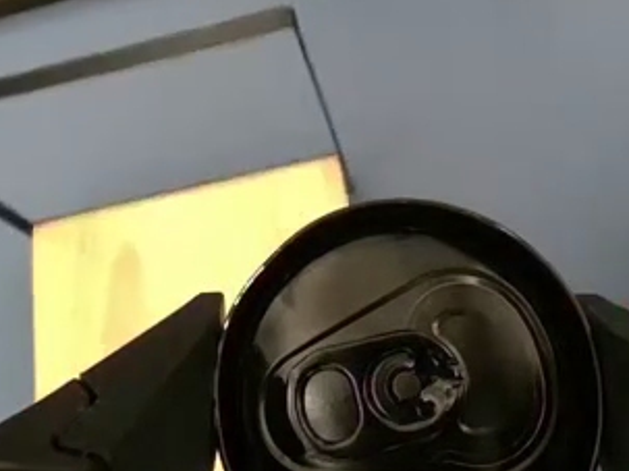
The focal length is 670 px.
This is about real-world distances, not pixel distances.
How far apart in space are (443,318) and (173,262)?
319 mm

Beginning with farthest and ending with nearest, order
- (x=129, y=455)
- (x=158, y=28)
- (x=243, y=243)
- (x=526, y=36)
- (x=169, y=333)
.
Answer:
(x=158, y=28) > (x=526, y=36) > (x=243, y=243) > (x=169, y=333) > (x=129, y=455)

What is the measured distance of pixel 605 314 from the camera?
95 millimetres

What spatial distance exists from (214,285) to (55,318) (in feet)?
0.318

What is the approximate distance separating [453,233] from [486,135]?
35.6 centimetres

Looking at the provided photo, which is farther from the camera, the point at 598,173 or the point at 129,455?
the point at 598,173

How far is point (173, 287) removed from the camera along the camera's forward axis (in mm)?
393

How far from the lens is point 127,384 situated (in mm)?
75

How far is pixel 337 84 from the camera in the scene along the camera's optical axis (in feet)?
1.544

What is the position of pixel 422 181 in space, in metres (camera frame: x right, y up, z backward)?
(0.070, 0.035, -0.434)

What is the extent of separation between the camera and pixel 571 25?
450 millimetres

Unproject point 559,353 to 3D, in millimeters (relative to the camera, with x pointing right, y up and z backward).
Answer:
(34, -17, -94)

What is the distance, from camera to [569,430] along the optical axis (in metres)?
0.090

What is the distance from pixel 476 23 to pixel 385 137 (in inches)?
4.27

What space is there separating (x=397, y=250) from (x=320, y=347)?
0.060 feet

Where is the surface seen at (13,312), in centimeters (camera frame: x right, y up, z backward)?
(-20.0, -5.1, -45.4)

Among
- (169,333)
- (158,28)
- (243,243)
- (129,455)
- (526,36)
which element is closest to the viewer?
(129,455)

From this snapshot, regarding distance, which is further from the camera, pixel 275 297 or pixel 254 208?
pixel 254 208

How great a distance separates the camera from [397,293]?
9.7 cm

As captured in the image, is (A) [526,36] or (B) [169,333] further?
(A) [526,36]

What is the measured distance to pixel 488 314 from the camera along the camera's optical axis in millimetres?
95

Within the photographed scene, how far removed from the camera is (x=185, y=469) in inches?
3.29

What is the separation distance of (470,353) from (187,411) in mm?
39
